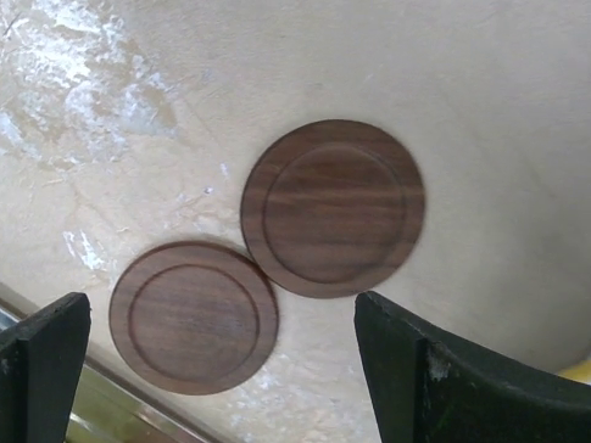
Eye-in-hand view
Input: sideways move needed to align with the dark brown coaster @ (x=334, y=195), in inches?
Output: Right 2 inches.
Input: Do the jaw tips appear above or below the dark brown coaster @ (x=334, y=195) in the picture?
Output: Below.
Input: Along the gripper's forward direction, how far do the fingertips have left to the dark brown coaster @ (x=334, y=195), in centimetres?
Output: ~8 centimetres.
